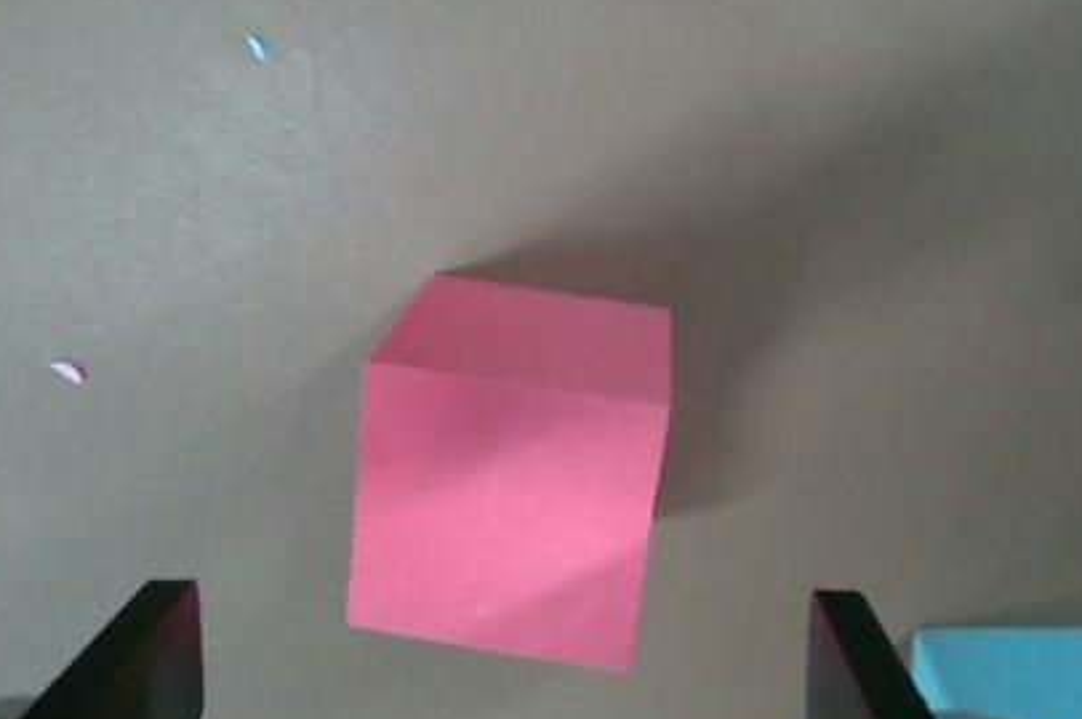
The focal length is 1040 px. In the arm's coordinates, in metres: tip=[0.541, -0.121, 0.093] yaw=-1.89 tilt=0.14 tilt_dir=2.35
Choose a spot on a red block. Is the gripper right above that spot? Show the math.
Red block: at (510, 467)
Spot straight below the gripper: (530, 526)
Error right in the image ≈ -0.003 m
Error up in the image ≈ 0.013 m
Image right, in the arm's axes = (cos(yaw), sin(yaw)) = (cos(-1.89), sin(-1.89)) = (-0.314, -0.949)
Image up, in the arm's axes = (-sin(yaw), cos(yaw)) = (0.949, -0.314)
Move = error right × image right + error up × image up = -0.003 × (-0.314, -0.949) + 0.013 × (0.949, -0.314) = (0.013, -0.001) m
Target = tip + move = (0.541, -0.121) + (0.013, -0.001) = (0.554, -0.122) m
Length of the move = √(0.013² + (-0.001)²) = 0.013 m
Lined up (within 0.02 m)? 0.013 < 0.02, so yes
